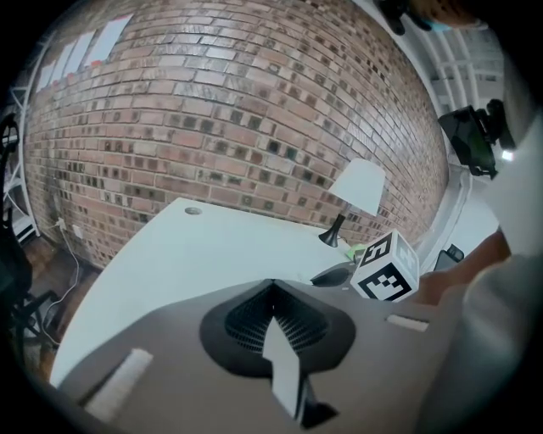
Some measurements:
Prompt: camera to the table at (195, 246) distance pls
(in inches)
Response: Approx. 10.5 inches.

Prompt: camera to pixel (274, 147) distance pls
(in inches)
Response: Approx. 18.1 inches.

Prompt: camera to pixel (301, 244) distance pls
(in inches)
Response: Approx. 17.4 inches.

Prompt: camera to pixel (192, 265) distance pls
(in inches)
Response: Approx. 8.6 inches.

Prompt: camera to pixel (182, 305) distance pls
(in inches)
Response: Approx. 2.1 inches.

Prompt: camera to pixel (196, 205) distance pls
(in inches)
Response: Approx. 17.1 inches.

